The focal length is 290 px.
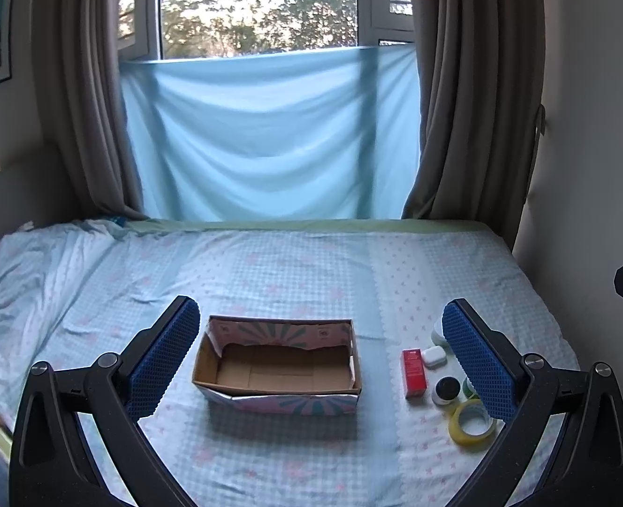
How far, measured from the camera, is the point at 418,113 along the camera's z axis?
99.1 cm

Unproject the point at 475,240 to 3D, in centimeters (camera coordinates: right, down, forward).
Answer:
(58.0, -3.3, 90.4)

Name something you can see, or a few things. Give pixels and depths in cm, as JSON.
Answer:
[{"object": "blue cloth", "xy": [271, 136], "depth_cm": 109.5}]

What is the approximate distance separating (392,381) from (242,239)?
2.207 ft

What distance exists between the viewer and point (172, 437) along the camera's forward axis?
1.517ft

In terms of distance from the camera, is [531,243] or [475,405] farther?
[531,243]

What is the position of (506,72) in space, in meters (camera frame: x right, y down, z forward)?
(0.662, -0.590, 0.663)

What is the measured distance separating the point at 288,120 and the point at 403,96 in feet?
1.533

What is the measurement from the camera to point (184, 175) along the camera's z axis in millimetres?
1220

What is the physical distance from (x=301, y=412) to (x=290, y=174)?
0.941 m

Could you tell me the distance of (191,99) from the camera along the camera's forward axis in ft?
3.289

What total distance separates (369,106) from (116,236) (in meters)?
1.152

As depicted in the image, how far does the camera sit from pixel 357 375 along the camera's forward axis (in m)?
0.500

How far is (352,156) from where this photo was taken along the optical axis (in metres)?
1.127

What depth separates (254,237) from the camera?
3.267ft

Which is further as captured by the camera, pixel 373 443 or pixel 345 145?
pixel 345 145

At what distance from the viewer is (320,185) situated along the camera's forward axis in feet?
3.987

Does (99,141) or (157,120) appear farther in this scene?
(157,120)
